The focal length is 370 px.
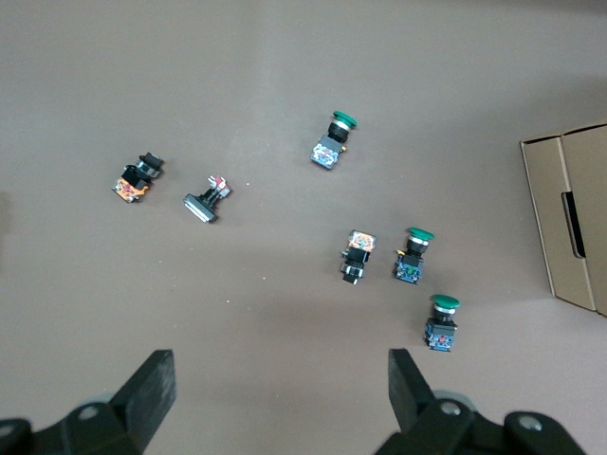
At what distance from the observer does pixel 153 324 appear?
57.8 cm

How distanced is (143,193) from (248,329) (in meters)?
0.262

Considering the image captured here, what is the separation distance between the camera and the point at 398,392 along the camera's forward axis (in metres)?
0.134

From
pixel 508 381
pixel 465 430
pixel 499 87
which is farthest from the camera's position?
pixel 508 381

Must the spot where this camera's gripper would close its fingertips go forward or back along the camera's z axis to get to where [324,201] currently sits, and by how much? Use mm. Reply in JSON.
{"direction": "forward", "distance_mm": 388}

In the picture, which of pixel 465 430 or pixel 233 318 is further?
pixel 233 318

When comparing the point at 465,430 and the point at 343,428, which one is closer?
the point at 465,430

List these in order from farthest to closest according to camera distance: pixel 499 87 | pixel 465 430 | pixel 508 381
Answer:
1. pixel 508 381
2. pixel 499 87
3. pixel 465 430

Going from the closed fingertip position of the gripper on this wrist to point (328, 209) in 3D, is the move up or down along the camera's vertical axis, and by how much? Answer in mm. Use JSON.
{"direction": "up", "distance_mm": 88}

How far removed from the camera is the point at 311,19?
1.743 feet

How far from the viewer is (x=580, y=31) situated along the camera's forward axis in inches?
20.54

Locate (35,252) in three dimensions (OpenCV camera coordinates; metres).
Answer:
(-0.425, 0.037, 0.572)

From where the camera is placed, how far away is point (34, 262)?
0.574 meters

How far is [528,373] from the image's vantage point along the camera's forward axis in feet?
1.856

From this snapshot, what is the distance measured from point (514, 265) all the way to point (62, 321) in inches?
28.06

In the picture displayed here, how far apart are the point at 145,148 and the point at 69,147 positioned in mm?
119

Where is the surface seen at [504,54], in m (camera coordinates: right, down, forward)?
(0.288, -0.253, 0.527)

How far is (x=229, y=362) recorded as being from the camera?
1.900 feet

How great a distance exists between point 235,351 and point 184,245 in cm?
18.4

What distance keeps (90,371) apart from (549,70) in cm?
84.1

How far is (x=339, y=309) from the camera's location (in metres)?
0.566

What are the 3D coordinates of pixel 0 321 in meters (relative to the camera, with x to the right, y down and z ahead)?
(-0.490, 0.149, 0.584)

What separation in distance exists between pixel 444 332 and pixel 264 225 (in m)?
0.311

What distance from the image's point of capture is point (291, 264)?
1.844ft

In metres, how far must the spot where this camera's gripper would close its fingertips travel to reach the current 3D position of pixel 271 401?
0.473

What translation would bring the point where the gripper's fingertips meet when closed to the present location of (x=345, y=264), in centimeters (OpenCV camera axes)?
(6.9, -0.7, 37.7)

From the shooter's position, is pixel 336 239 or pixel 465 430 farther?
pixel 336 239
